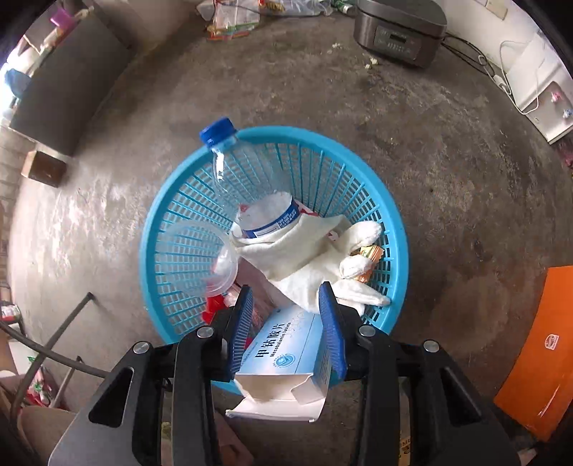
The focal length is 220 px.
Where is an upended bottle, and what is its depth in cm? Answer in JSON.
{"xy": [251, 185], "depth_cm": 19.0}
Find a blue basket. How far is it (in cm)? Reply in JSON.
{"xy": [331, 180], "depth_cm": 21.8}
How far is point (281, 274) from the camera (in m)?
0.22
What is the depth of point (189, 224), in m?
0.24
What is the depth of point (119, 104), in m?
0.54
